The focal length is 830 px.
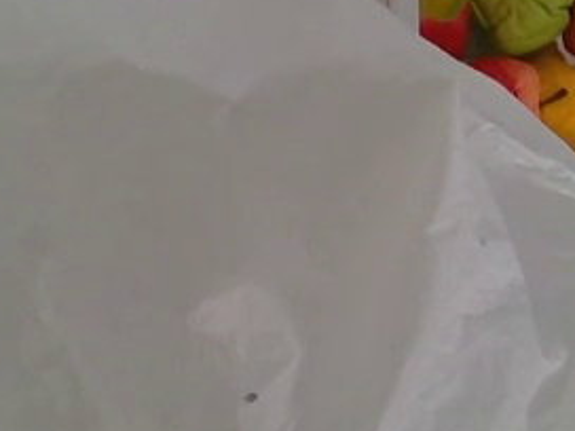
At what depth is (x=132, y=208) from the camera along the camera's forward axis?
28.8 centimetres

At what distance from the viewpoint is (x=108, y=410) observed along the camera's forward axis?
296 mm

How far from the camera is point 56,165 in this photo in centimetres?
28.7

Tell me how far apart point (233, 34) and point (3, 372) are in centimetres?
14.1

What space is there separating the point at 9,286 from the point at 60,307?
1.9 cm

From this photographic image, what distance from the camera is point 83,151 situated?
0.285 meters

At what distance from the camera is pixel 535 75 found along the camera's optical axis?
435 millimetres

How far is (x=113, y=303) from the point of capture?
0.293 m

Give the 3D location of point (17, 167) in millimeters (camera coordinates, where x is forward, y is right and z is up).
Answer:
(285, -93, 16)

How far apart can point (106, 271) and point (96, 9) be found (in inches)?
3.55

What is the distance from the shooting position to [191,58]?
0.274 metres

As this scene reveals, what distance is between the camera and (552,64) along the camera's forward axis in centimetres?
45.5

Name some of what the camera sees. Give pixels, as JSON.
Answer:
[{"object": "film", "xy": [20, 229]}]

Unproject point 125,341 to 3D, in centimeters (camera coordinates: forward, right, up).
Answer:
(29.4, -5.8, -4.5)
